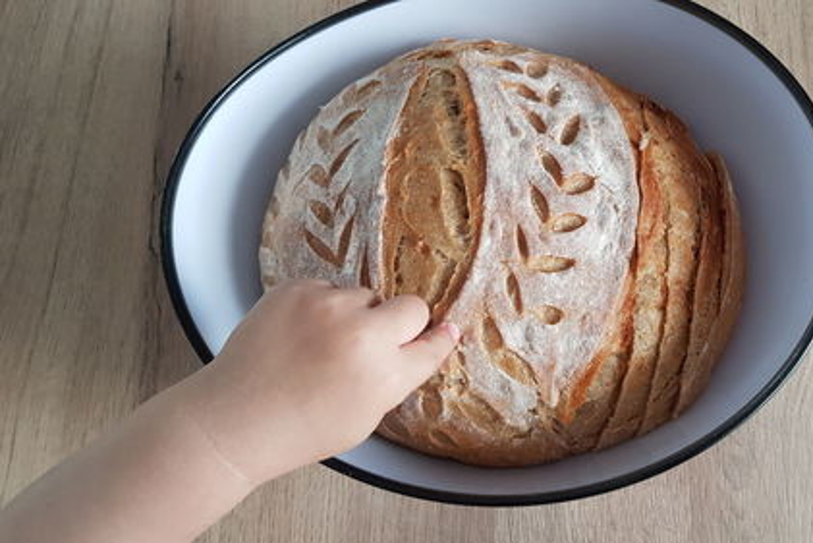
(1) how wide the round sourdough loaf is?
Solution: It measures about 22.5cm.
